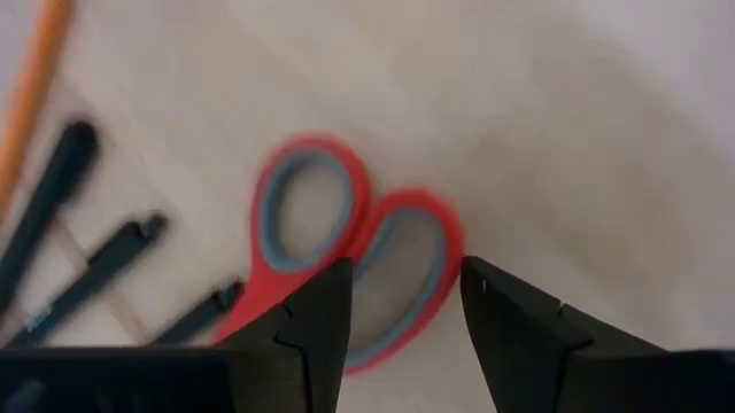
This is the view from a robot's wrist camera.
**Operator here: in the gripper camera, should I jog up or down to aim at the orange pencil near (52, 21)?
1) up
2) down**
1)

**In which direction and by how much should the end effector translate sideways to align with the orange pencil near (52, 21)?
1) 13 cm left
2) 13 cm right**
1)

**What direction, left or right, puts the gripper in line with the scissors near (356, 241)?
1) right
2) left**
2)

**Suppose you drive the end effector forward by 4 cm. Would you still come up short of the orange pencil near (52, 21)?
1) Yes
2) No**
1)

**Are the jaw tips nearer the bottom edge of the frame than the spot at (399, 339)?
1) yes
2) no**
2)

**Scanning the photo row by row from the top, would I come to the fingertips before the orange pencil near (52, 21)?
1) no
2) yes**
1)

